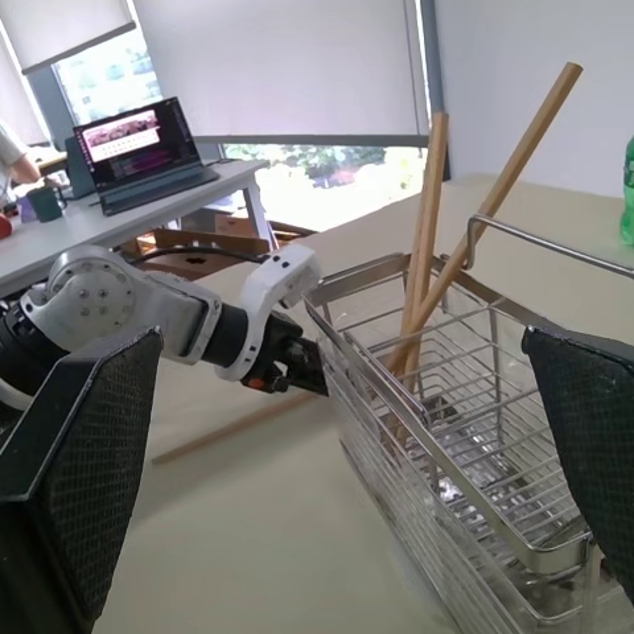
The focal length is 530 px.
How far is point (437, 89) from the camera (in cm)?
119.9
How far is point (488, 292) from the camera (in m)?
0.278
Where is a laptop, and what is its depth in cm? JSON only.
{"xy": [141, 155], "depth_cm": 146.4}
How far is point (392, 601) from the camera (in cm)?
27.9
